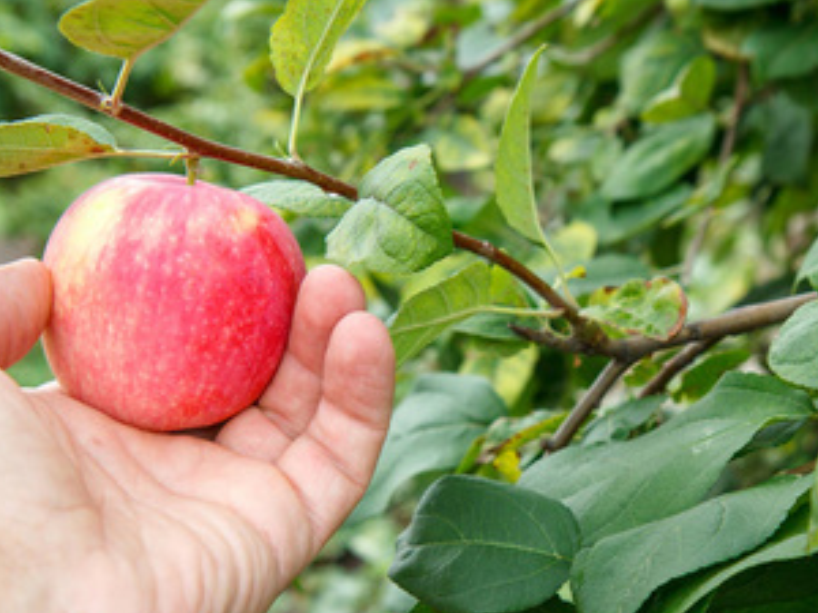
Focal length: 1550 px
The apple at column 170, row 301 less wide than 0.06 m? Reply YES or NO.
NO
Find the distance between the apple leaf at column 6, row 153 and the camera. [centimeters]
about 39.7 cm
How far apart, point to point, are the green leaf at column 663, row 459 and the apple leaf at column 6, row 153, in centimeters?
about 18.6 cm
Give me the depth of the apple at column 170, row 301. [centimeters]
about 44.1 cm
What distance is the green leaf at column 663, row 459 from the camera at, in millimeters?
about 397 mm
